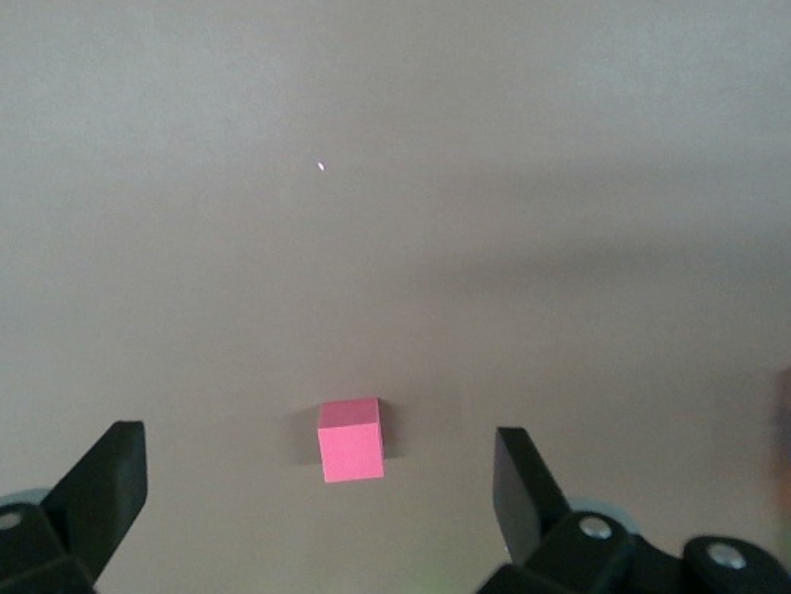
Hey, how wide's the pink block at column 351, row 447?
Roughly 6.0 cm.
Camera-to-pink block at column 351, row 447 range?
Depth: 59.1 cm.
